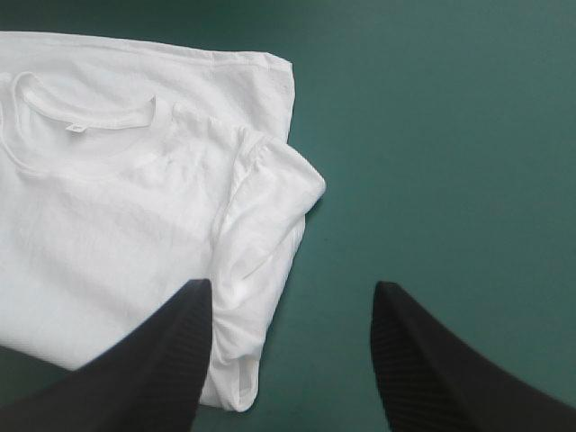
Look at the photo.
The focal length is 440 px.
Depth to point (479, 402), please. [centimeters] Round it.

~7 centimeters

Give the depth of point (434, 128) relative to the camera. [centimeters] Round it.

~45 centimeters

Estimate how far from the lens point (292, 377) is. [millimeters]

~346 millimeters

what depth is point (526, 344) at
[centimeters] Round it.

~35 centimeters

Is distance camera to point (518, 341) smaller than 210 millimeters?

no

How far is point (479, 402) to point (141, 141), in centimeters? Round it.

~42 centimeters

